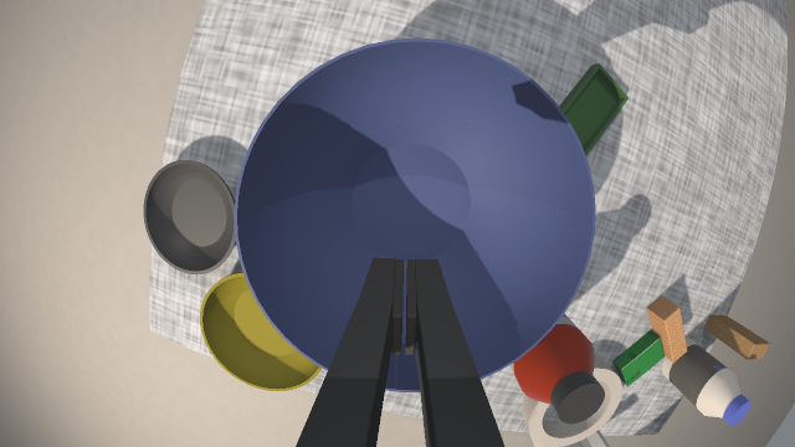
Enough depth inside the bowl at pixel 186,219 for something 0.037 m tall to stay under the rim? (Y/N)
N
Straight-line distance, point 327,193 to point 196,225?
0.118 m
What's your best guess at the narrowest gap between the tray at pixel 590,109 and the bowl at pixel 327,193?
0.046 m
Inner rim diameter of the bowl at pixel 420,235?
0.182 m
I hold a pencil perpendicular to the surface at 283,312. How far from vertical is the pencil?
85 degrees
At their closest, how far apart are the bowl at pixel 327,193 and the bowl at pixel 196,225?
0.050 m
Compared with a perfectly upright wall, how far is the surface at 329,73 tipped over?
5 degrees
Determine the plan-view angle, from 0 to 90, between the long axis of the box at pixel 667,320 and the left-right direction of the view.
57 degrees
